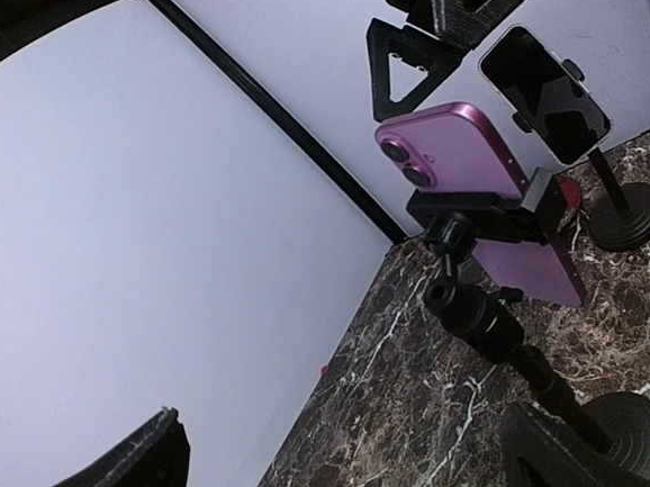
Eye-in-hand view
I need to know whether the pink phone is less than 20 cm from the hand's fingertips.
a. No
b. Yes
Answer: b
